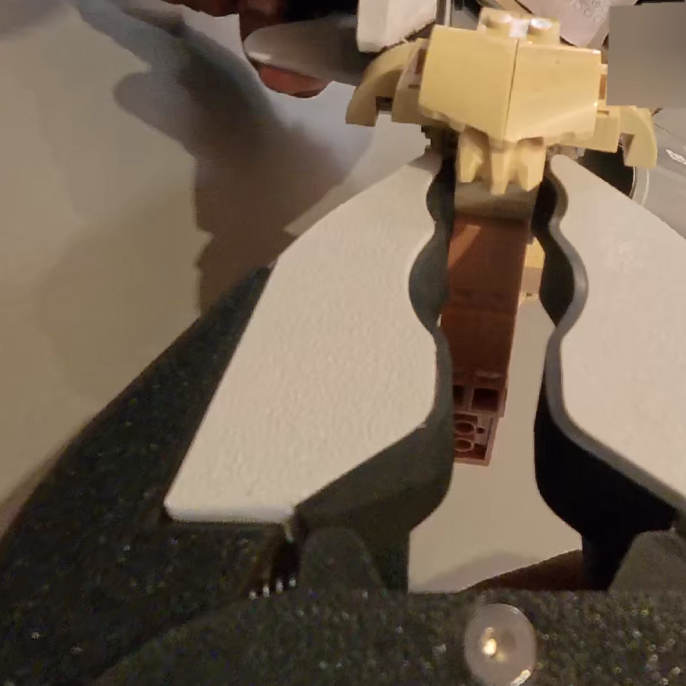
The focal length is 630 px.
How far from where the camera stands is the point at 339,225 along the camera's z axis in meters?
0.105

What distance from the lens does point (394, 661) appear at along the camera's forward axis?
0.181 ft

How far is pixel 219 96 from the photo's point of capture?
9.75 inches

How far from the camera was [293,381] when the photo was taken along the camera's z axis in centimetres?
8.3

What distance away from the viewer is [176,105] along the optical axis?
0.778ft

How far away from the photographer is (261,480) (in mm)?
74

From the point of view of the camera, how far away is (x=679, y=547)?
5.9cm
